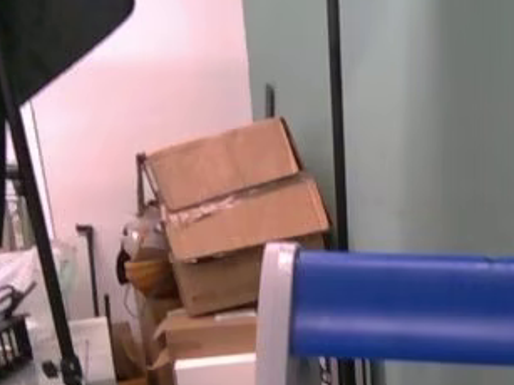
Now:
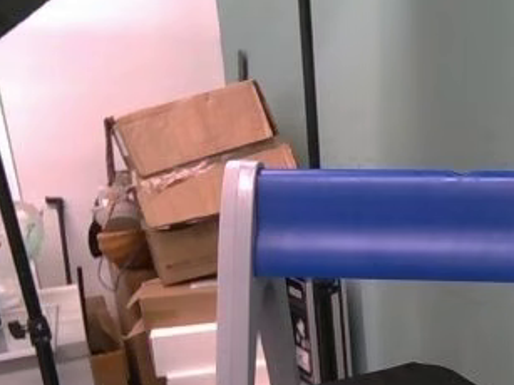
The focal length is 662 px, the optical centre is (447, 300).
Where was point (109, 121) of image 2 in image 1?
[141, 157]
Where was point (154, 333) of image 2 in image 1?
[179, 365]
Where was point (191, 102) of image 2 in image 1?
[220, 140]
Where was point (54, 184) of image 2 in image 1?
[84, 212]
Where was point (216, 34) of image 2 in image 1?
[245, 67]
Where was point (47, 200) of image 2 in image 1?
[77, 227]
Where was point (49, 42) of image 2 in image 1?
[84, 76]
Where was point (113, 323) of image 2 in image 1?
[137, 350]
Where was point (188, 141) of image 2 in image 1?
[216, 177]
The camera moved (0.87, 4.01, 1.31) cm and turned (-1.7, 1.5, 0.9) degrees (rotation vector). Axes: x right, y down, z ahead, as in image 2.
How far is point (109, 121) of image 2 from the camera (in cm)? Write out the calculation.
Match in image 1: (141, 157)
Lens distortion: small
Without the rotation = (141, 157) rotated by (1.7, -1.5, -0.9) degrees = (115, 139)
Shift in y = 139 − 121 = 18 px
Pixels from centre = 139 − 300 = -161 px
Depth = (focal length × move down − pixels from centre × move ahead) / shift = (662 × 4.01 − (-161) × 1.31) / 18 = (2654.62 − (-210.91)) / 18 = 2865.53 / 18 = 159.2 cm
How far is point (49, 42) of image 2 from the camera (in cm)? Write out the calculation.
Match in image 1: (84, 76)
Lens distortion: small
Without the rotation = (84, 76) rotated by (1.7, -1.5, -0.9) degrees = (53, 56)
Shift in y = 56 − 42 = 14 px
Pixels from centre = 56 − 300 = -244 px
Depth = (focal length × move down − pixels from centre × move ahead) / shift = (662 × 4.01 − (-244) × 1.31) / 14 = (2654.62 − (-319.64)) / 14 = 2974.26 / 14 = 212.4 cm
